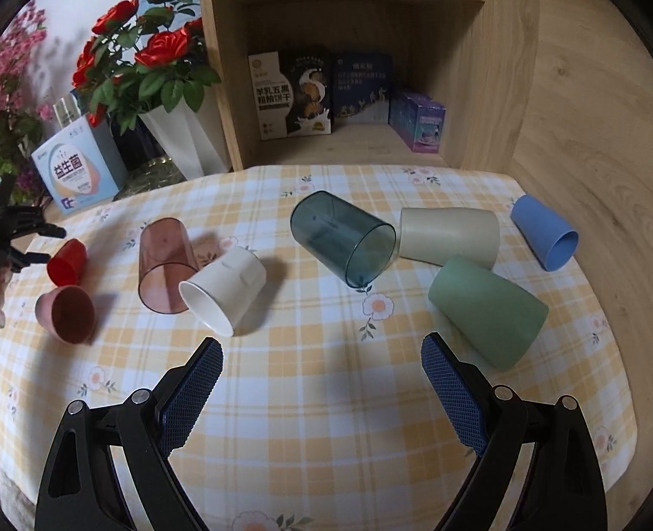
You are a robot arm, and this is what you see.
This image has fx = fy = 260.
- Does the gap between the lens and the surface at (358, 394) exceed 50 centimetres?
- No
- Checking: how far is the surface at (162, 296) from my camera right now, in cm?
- 22.7 centimetres
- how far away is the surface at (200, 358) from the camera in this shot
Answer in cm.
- 8.7 centimetres
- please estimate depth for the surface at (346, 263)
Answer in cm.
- 22.7 centimetres
